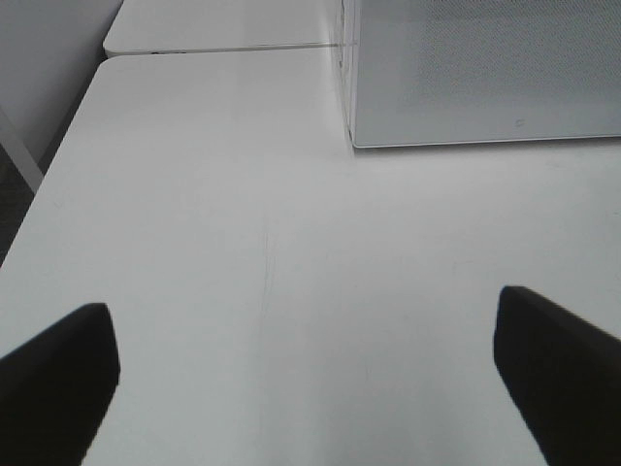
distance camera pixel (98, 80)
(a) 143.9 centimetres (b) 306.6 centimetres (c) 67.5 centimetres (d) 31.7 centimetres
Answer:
c
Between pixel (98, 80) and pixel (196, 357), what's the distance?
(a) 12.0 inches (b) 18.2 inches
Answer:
b
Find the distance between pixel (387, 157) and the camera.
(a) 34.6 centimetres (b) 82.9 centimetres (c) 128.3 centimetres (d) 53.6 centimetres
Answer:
d
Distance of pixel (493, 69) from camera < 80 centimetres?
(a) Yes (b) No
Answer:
a
